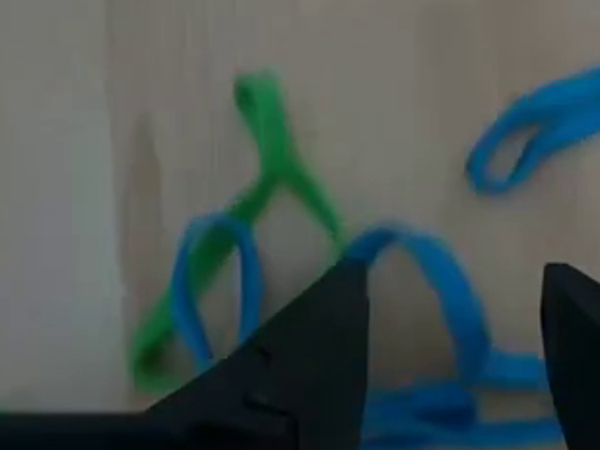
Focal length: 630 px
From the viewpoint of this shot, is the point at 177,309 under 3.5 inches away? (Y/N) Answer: N
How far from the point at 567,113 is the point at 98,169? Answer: The distance separating the point at 98,169 and the point at 567,113 is roughly 4.1 inches.
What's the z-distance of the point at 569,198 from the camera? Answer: From where the picture was taken, the point at 569,198 is about 5.3 inches away.
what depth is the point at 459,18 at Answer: From the lens, the point at 459,18 is about 5.6 inches away.
